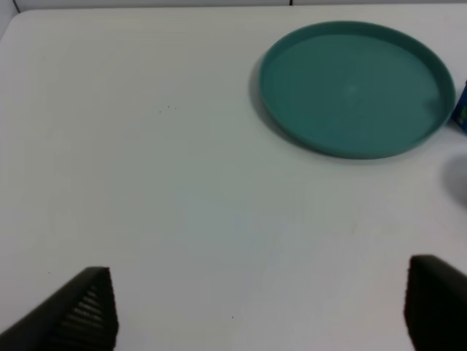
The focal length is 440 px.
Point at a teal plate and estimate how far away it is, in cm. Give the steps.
Pixel: (355, 89)
Edges: (260, 90), (454, 90)
Size in pixels = 454 − 260 = 194 px
True size ≈ 20.0 cm
Distance from the camera = focal length × true size ÷ size in pixels = 440 × 20.0 ÷ 194 = 45.4 cm
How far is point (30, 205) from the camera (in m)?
0.390
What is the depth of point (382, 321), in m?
0.318
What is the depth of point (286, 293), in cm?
33.3
